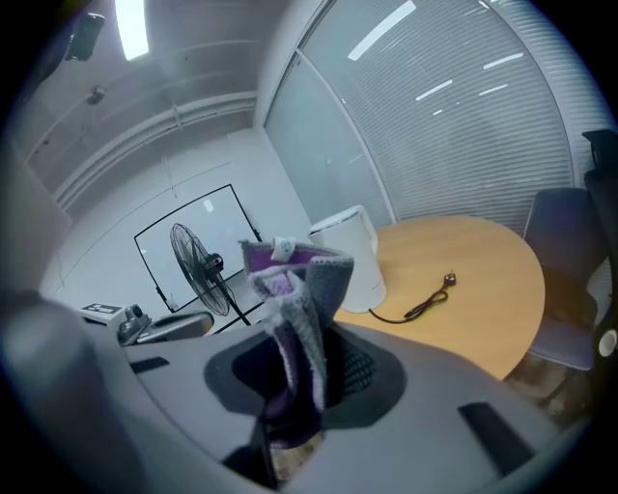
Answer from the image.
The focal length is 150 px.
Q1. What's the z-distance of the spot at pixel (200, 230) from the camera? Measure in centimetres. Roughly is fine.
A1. 131

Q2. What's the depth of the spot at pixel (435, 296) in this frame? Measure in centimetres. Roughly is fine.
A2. 28

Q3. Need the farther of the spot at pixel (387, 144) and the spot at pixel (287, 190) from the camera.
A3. spot at pixel (287, 190)

